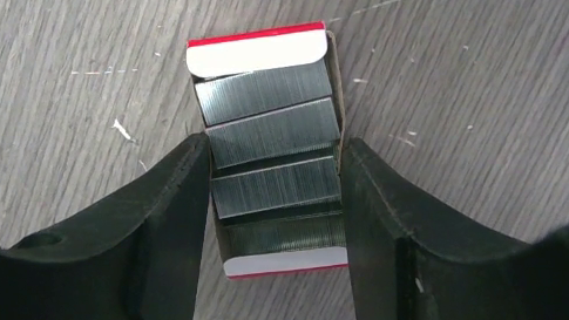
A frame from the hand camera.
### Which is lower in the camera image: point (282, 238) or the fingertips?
point (282, 238)

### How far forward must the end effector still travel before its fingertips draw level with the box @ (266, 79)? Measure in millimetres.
7 mm

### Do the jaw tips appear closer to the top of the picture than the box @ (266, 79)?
no

